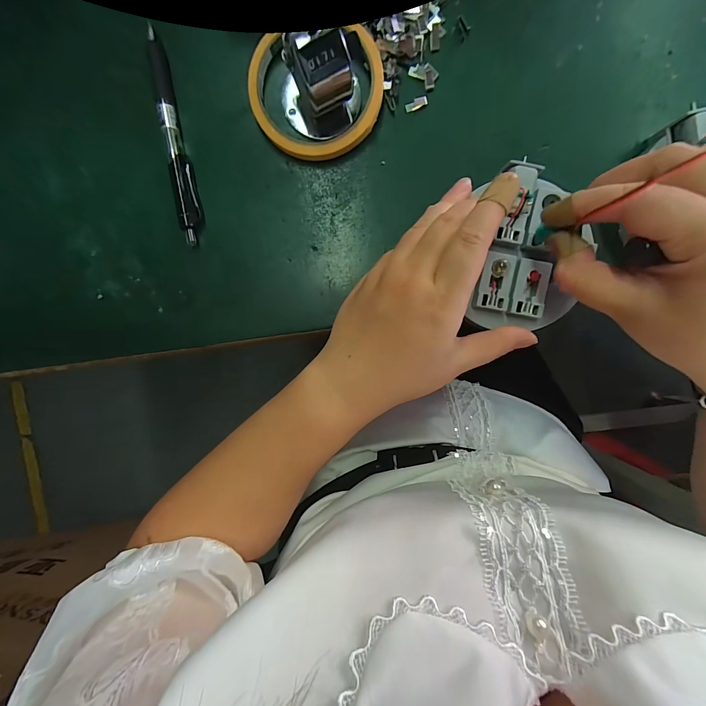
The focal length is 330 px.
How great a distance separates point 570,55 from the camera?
0.754 ft

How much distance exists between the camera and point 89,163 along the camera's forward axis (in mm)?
232

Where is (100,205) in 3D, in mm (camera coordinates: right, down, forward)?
(-180, -105, 236)

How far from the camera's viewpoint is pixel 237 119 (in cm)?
25.1

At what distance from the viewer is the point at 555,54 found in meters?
0.230

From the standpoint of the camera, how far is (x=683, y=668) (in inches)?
4.98

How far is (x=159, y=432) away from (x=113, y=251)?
3.091 ft

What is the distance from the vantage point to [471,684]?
0.396 ft

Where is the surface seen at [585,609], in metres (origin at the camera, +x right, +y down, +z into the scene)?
(0.108, 0.119, 0.154)

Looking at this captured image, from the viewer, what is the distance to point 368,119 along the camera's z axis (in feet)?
0.731

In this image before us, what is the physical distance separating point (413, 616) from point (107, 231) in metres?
0.302

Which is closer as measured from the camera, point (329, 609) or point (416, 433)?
point (329, 609)

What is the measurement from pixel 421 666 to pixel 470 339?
0.541ft

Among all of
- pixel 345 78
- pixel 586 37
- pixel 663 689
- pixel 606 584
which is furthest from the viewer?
pixel 586 37

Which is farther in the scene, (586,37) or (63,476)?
(63,476)

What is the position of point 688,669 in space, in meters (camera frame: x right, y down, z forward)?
(0.129, 0.122, 0.127)

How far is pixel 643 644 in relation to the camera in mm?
133

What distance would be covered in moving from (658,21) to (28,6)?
16.66 inches

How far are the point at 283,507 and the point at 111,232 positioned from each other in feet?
0.786

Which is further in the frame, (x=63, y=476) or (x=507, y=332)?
(x=63, y=476)

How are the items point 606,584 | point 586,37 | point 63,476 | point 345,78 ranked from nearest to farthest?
point 606,584 → point 345,78 → point 586,37 → point 63,476

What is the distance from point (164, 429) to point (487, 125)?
1.119 metres

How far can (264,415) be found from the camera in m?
0.236
